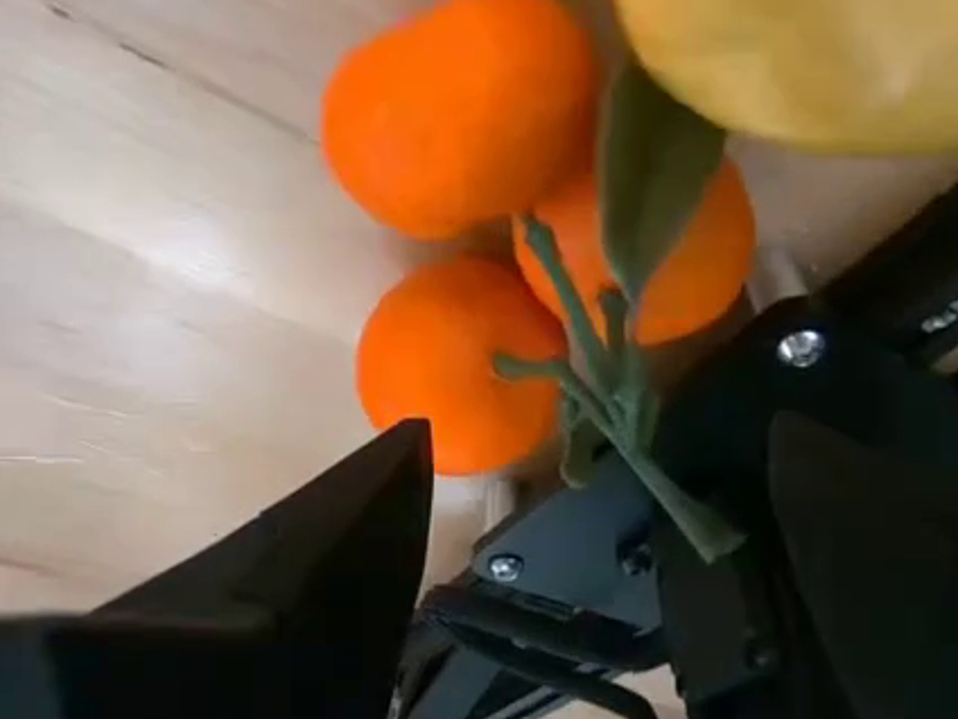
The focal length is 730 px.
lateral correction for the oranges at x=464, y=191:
Left
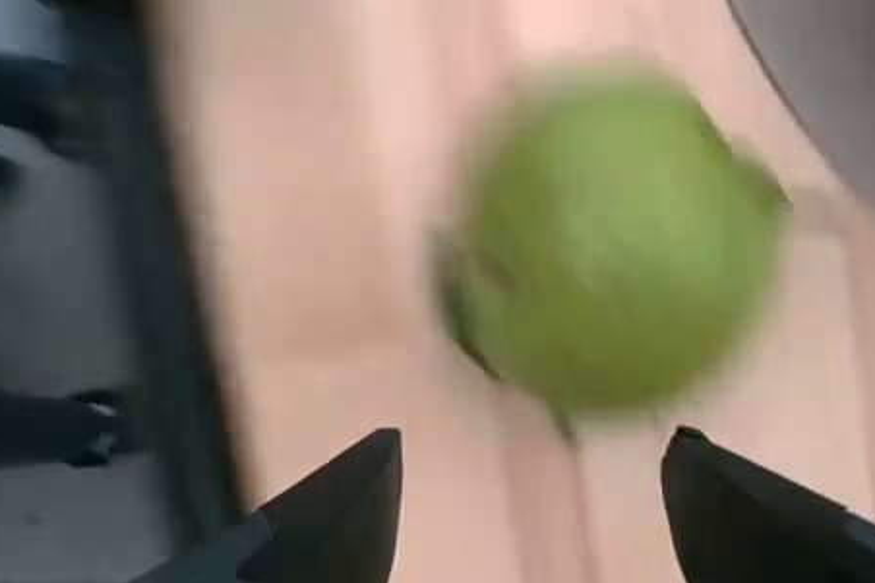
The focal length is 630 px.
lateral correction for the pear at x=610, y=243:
Right
